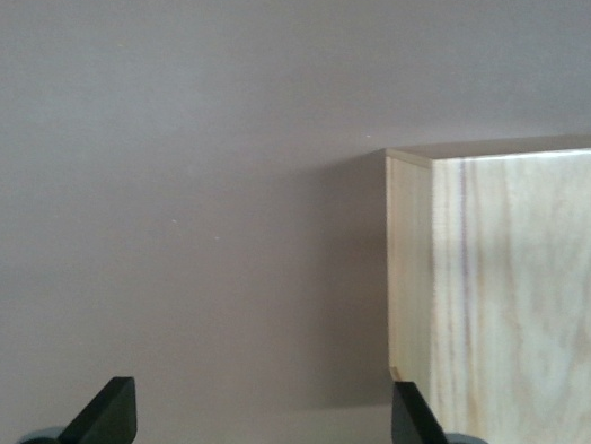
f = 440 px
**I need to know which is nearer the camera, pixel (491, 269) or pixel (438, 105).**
Pixel (491, 269) is nearer the lens.

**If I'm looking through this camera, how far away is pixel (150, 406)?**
Estimated at 27.2 in.

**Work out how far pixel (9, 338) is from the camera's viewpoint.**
Estimated at 26.1 in.

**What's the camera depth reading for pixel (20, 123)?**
23.6 in, roughly.

